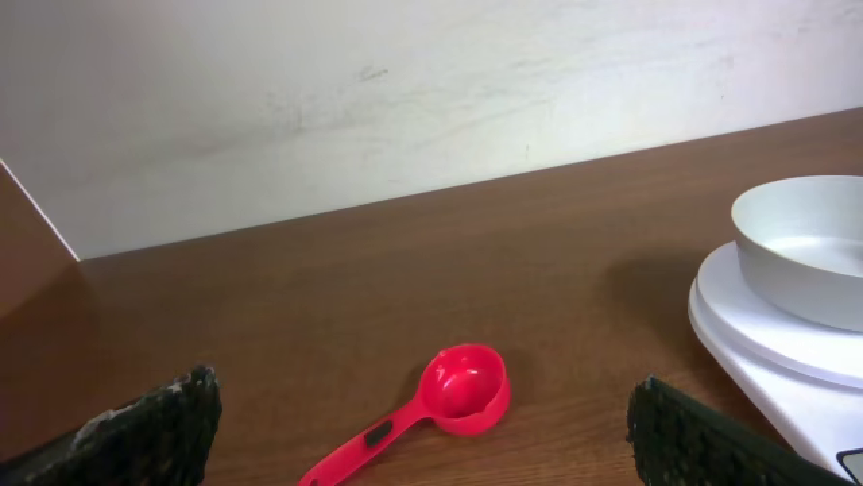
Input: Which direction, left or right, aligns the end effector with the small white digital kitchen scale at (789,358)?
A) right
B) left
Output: A
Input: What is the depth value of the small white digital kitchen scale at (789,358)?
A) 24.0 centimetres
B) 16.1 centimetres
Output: A
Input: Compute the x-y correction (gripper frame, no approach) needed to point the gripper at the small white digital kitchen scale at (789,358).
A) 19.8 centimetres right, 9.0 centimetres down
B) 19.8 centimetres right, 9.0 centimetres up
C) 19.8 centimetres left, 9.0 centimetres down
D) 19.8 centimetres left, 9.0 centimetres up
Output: A
